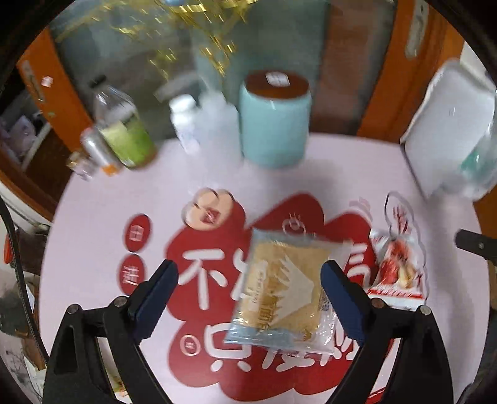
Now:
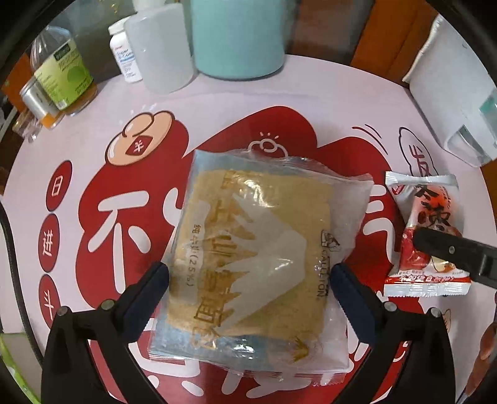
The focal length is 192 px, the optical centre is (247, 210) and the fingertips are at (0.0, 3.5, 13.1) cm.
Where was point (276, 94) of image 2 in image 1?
[300, 179]
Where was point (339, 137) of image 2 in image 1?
[338, 214]
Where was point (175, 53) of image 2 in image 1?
[231, 146]
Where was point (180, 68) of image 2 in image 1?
[235, 157]
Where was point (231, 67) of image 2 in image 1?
[271, 160]
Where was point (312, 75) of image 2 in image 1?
[325, 156]
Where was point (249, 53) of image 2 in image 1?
[283, 151]
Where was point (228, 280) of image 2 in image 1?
[275, 300]
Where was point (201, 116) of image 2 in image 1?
[252, 200]
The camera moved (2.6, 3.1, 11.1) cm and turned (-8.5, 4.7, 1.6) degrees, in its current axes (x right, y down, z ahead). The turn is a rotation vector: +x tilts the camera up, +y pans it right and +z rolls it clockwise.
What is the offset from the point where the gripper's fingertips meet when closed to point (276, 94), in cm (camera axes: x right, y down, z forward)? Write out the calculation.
In image 1: (300, 179)
Lens distortion: too large to triangulate
Estimated depth ≈ 17.4 cm
Right of the camera ≈ 3.1 cm
Down from the camera ≈ -12.3 cm
Offset = (right, down, depth) − fingertips = (3.1, -12.3, 17.4) − (0.0, 3.5, 13.1) = (3.1, -15.8, 4.3) cm
Would closing now pinch that exact spot? no
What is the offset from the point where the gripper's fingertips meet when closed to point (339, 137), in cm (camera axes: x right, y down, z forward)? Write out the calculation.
In image 1: (338, 214)
Lens distortion: too large to triangulate
Estimated depth ≈ 15.8 cm
Right of the camera ≈ 8.8 cm
Down from the camera ≈ -6.9 cm
Offset = (right, down, depth) − fingertips = (8.8, -6.9, 15.8) − (0.0, 3.5, 13.1) = (8.8, -10.4, 2.7) cm
Would closing now pinch that exact spot? no
